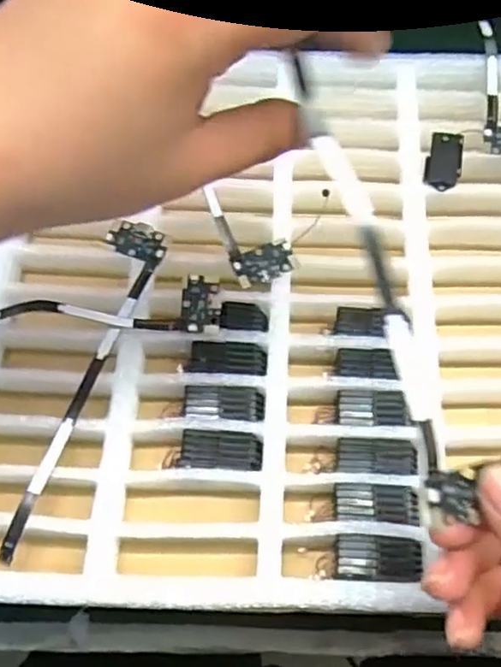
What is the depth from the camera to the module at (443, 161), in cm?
38.7
